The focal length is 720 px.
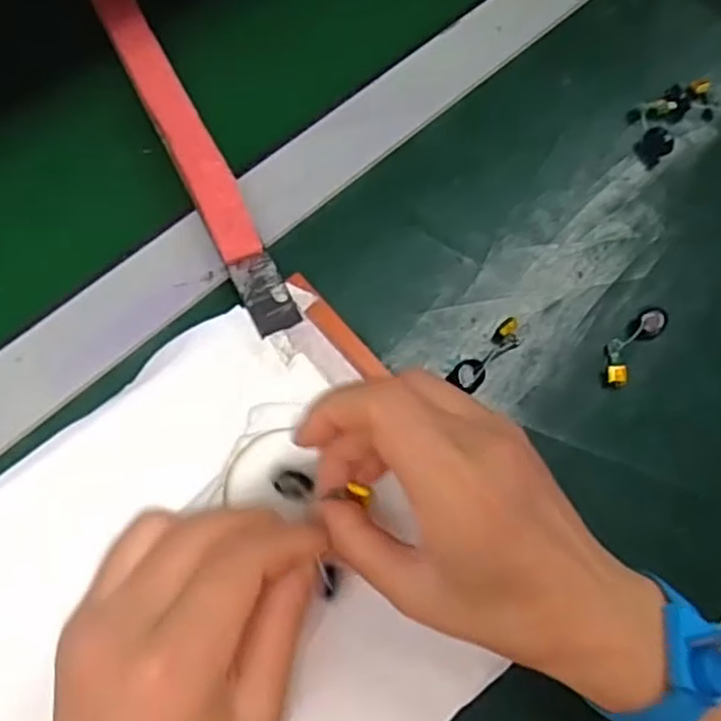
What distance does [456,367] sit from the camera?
370 millimetres

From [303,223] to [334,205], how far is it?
0.022m

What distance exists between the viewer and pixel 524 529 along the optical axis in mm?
239

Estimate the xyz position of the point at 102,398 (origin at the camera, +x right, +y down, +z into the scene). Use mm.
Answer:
(-123, 18, 343)

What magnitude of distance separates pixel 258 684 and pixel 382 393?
10.6 centimetres

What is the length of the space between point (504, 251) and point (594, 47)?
0.167 metres

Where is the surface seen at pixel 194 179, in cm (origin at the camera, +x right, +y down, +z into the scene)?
(-8.5, -9.2, 36.8)

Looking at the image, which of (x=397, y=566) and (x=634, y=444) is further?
(x=634, y=444)

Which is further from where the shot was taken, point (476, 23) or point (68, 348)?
point (476, 23)

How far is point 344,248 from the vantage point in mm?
395

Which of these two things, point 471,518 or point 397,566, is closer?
point 471,518

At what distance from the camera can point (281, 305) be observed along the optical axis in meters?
0.360

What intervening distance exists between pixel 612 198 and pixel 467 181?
8.5cm

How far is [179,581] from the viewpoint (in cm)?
23.2

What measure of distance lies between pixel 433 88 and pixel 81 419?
0.273 metres

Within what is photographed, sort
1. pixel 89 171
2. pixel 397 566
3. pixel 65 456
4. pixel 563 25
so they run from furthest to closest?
pixel 563 25
pixel 89 171
pixel 65 456
pixel 397 566

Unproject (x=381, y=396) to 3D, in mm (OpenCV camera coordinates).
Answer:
(7, 12, 238)

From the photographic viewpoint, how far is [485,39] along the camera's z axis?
445mm

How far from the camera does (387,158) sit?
414 millimetres

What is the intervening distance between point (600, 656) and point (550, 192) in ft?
0.848

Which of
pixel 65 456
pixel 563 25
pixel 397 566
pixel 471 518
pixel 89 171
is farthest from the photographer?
pixel 563 25

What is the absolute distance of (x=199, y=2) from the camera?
0.432 metres

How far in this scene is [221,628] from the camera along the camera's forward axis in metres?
0.218
